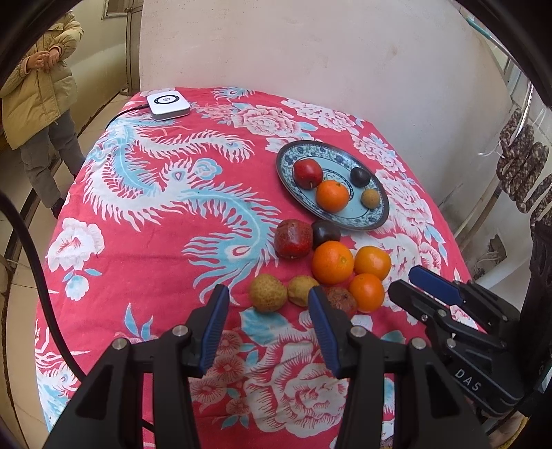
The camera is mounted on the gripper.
Q1. Depth to the spot at (329, 108), please. Measure in metres. Reply in plain English.
A1. In camera coordinates, the spot at (329, 108) has a depth of 0.413 m.

Q2. Please report the distance between the lens and the plate at pixel (376, 221). Measure in metres. Reply in plain English.
A2. From where the picture was taken, the plate at pixel (376, 221) is about 0.211 m away.

Q3. I'd like to know the distance between the spot at (283, 395) and the plate at pixel (376, 221). Measure in metres. Reply in plain English.
A3. Going straight from the spot at (283, 395) to the plate at pixel (376, 221) covers 0.193 m.

Q4. Please estimate how far the spot at (382, 392) lies from the spot at (207, 323). Measure in metres. Reply in plain English.
A4. Taking depth into account, the spot at (382, 392) and the spot at (207, 323) are 0.072 m apart.

Q5. Identify whichever of the spot at (382, 392) and the spot at (207, 323) lies farther from the camera. Reply in plain English.
A5. Of the pair the spot at (382, 392) and the spot at (207, 323), the one farther out is the spot at (207, 323).

